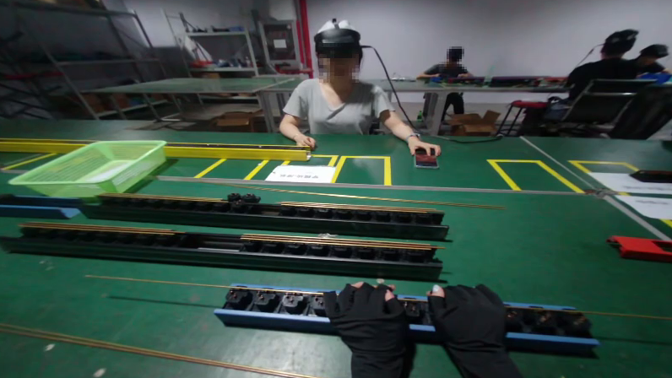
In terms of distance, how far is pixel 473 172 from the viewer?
877mm

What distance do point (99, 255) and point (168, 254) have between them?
182 mm

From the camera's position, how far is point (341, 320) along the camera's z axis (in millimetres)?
330

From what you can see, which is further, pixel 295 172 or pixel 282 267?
pixel 295 172

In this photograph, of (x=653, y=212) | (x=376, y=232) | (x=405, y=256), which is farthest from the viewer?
(x=653, y=212)

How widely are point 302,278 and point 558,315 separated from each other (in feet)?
1.29

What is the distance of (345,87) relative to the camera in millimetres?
1198

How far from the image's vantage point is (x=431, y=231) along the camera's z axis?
0.54m

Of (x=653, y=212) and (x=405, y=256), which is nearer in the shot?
(x=405, y=256)

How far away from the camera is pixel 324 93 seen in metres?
1.27

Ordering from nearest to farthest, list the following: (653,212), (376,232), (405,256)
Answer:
(405,256), (376,232), (653,212)

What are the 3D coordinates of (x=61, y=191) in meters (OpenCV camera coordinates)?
(-0.853, 0.012, 0.864)

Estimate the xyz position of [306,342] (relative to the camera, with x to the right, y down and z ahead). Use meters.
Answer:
(-0.041, 0.294, 0.361)

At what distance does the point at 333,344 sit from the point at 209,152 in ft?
3.08

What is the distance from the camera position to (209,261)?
510 mm

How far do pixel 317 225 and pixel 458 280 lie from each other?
0.32 meters

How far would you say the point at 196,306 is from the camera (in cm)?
43.9

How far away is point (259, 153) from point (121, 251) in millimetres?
613

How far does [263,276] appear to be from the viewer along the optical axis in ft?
1.58

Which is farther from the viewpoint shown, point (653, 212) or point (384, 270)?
point (653, 212)

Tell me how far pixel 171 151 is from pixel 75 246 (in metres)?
0.56

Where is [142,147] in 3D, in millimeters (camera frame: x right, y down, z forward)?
(-707, -200, 1016)

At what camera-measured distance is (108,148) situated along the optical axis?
40.55 inches
